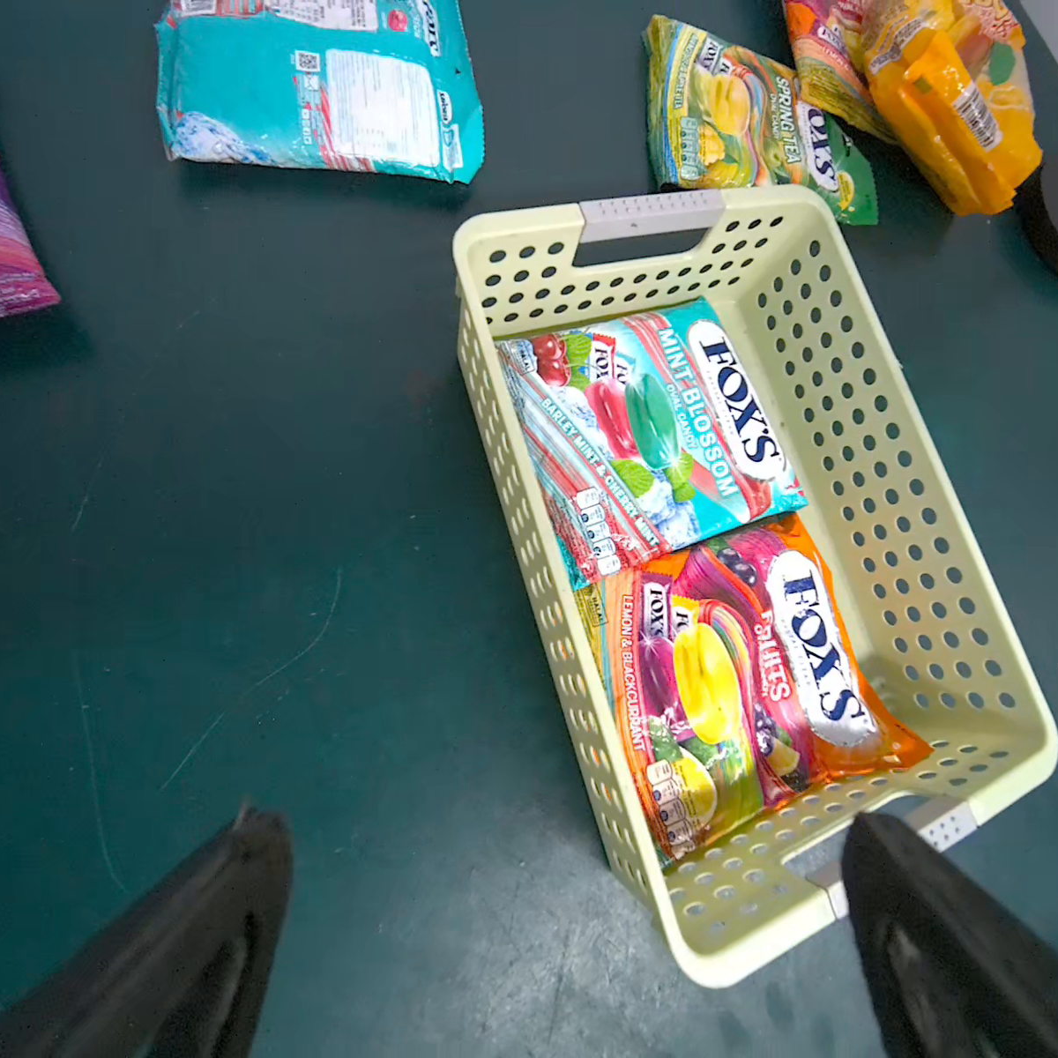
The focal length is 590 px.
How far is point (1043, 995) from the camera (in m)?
0.059
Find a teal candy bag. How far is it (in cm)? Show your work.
Position in the image: (291, 82)
Endpoints: (158, 91), (476, 91)
Apparent span = 476 - 158 = 318 px
Physical span ≈ 16.9 cm
Depth = focal length * physical span / apparent span = 590 * 16.9 / 318 = 31.4 cm
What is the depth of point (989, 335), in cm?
45.0
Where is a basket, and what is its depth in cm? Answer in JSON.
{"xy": [732, 905], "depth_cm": 22.6}
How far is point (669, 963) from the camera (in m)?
0.278
